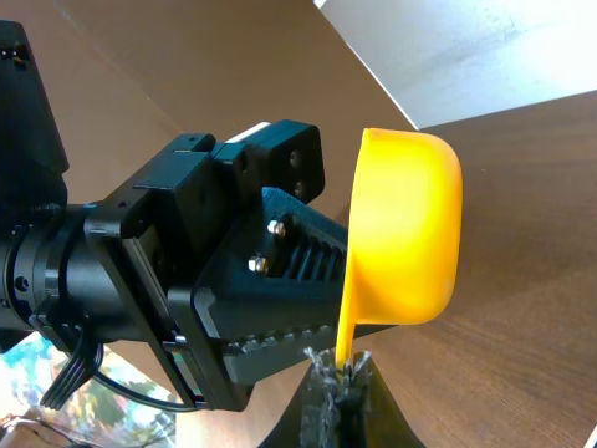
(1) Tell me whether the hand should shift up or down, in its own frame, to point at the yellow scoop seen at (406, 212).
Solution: up
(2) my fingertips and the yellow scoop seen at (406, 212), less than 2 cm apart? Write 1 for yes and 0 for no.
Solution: 0
